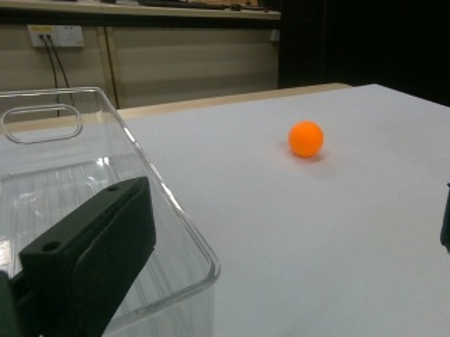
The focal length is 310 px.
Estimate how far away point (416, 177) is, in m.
0.330
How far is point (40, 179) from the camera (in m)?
0.271
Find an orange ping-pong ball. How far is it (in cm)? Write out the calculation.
Pixel: (305, 136)
Opposite edges: (305, 121), (305, 156)
Size in the image = 156 − 121 = 35 px
True size ≈ 3.9 cm
Distance from the camera = focal length × true size / size in the image = 310 × 3.9 / 35 = 34.5 cm
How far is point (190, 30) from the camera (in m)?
1.478
